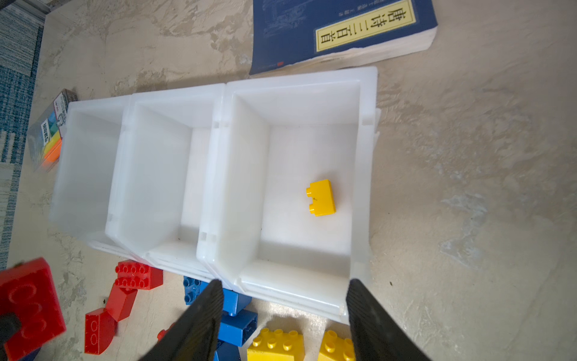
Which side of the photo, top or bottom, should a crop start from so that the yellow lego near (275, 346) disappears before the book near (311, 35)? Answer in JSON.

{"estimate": "bottom"}

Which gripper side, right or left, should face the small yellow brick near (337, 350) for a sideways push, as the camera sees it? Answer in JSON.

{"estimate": "right"}

